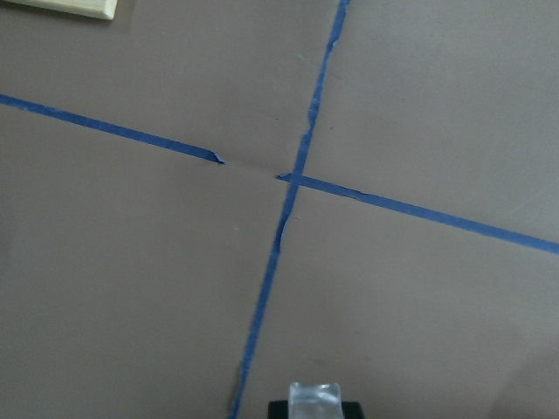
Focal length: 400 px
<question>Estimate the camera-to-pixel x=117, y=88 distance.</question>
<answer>About 0.415 m</answer>
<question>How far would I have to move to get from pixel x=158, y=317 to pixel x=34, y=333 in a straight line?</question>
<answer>About 0.139 m</answer>
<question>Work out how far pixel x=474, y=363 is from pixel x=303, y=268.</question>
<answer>About 0.189 m</answer>
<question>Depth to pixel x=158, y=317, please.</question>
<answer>About 0.418 m</answer>
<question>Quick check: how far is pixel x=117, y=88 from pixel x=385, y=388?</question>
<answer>About 0.406 m</answer>
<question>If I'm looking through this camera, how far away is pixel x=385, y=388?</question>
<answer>About 0.399 m</answer>
